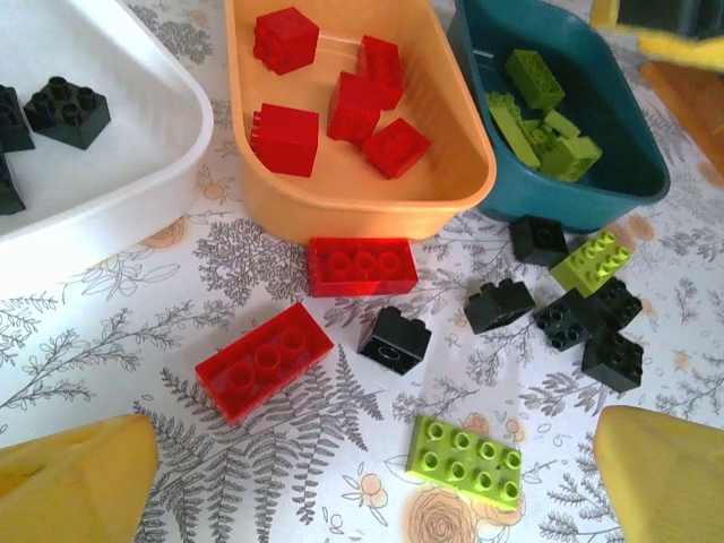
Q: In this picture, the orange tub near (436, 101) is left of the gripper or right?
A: Right.
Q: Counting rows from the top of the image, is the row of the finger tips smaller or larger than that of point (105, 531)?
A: Smaller.
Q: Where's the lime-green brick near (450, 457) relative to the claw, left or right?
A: Right.
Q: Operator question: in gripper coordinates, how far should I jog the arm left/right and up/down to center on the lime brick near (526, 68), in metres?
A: 0.156 metres to the right and 0.064 metres up.
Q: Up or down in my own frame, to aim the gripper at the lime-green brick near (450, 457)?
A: Down.
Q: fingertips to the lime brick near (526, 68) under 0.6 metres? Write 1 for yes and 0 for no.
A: 1
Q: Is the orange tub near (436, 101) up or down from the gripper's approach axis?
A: Up.
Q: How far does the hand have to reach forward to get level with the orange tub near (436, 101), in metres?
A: 0.293 metres.
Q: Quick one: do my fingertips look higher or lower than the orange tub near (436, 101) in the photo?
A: Lower.
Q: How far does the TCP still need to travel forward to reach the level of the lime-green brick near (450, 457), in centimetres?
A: 10.1 centimetres.
